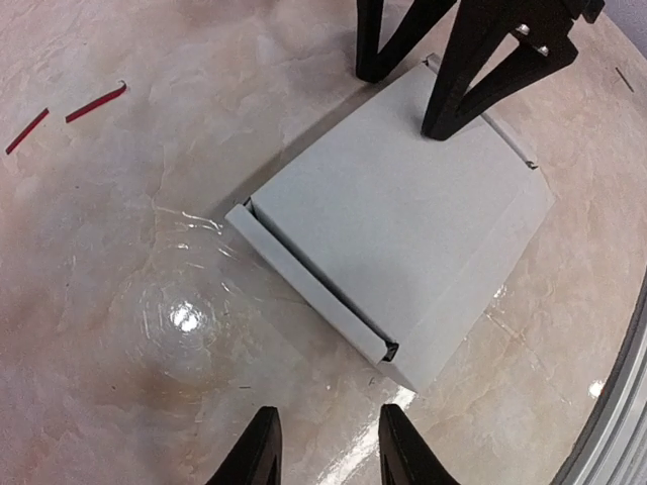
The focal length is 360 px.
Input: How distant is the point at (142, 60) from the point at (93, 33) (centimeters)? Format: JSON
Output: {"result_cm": 5.2}
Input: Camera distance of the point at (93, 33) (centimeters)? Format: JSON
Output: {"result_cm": 16.7}
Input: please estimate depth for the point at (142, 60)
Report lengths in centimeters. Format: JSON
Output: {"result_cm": 16.7}
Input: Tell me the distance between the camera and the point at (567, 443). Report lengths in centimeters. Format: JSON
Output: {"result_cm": 15.8}
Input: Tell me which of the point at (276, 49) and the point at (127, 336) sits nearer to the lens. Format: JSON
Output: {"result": "point at (127, 336)"}
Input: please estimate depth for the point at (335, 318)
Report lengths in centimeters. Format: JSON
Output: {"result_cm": 12.8}
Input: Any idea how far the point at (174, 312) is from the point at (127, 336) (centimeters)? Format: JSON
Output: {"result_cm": 2.5}
